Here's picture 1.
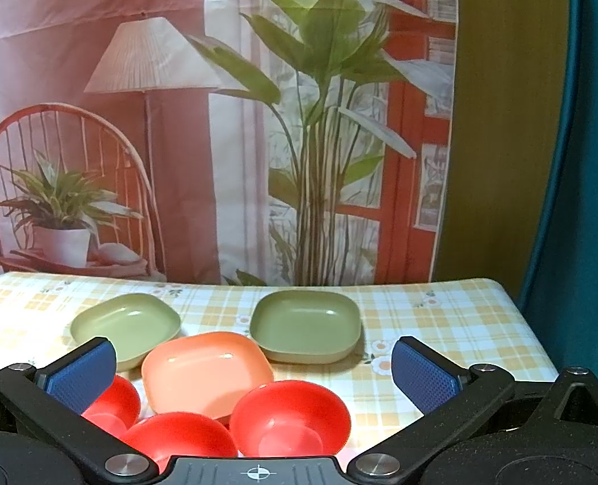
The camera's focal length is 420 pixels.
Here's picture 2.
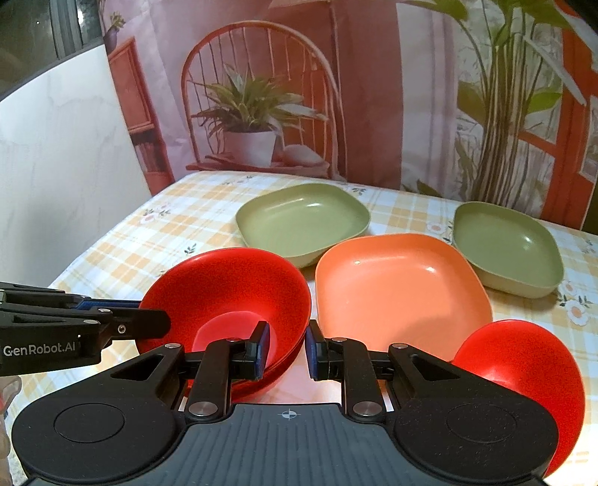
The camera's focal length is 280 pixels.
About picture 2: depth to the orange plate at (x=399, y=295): 24.6 cm.
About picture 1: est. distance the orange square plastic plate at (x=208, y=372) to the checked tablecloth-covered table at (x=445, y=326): 34.1 cm.
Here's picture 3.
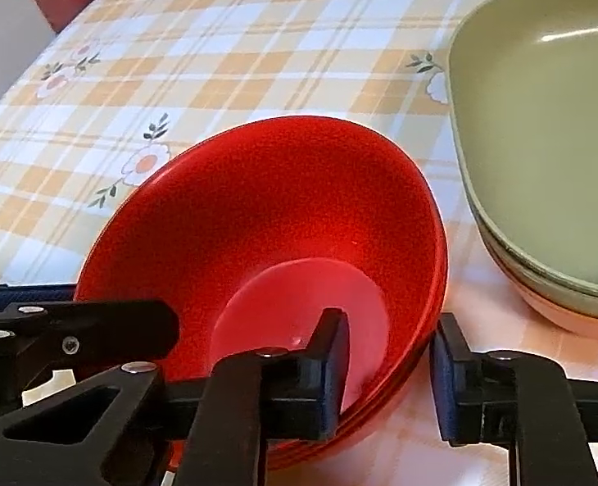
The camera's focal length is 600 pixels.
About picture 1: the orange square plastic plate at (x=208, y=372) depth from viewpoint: 51.0 cm.
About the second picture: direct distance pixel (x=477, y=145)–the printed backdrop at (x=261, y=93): 41.5 cm.
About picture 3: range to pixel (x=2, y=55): 99.0 cm.
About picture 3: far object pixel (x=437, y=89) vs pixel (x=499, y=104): Pixel (x=437, y=89).
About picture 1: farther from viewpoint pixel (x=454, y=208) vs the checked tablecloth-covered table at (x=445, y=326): Pixel (x=454, y=208).
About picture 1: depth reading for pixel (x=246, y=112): 65.6 cm.
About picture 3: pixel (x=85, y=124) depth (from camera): 38.5 cm.
